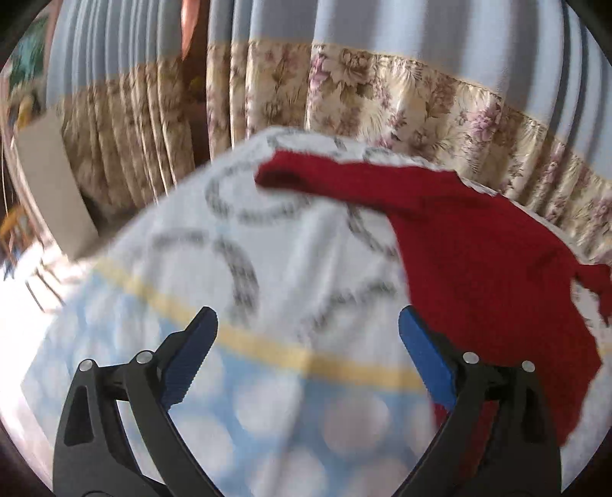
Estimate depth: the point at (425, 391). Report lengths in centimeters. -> It's about 13.6 centimeters away.
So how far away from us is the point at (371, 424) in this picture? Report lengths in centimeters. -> About 12.0 centimeters.
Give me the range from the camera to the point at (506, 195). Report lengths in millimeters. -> 523 millimeters, roughly.
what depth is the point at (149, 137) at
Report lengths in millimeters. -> 810 millimeters.
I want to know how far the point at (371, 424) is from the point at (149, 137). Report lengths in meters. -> Straight line: 1.184 meters.
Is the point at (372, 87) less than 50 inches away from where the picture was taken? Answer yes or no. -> yes
